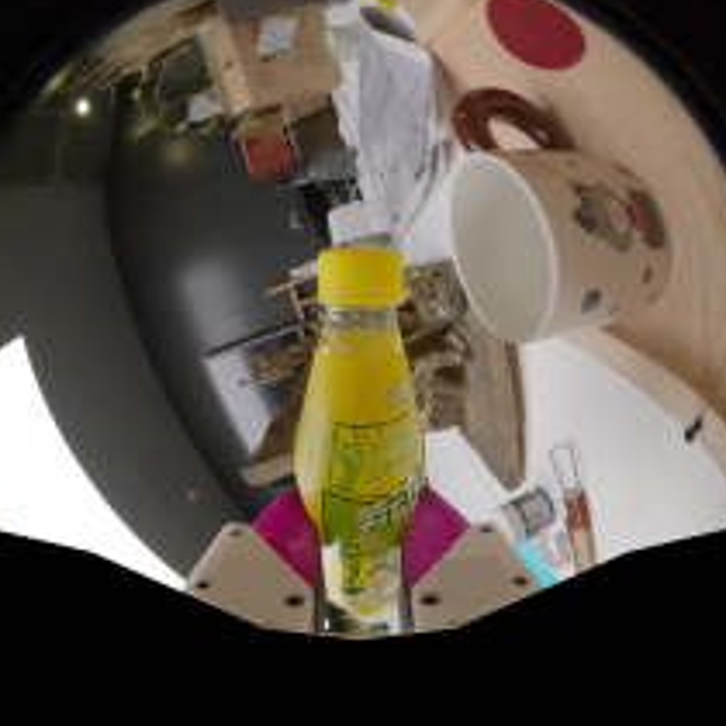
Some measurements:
Where along the depth axis is pixel (x=599, y=281), counting from the camera? Give it in m. Answer in a sentence. -> The depth is 0.08m.
Where along the depth axis is pixel (x=205, y=433), counting from the camera? Give it in m. Answer in a sentence. -> The depth is 2.60m.
Where along the depth axis is pixel (x=274, y=288), counting from the camera? Give it in m. Answer in a sentence. -> The depth is 2.17m.
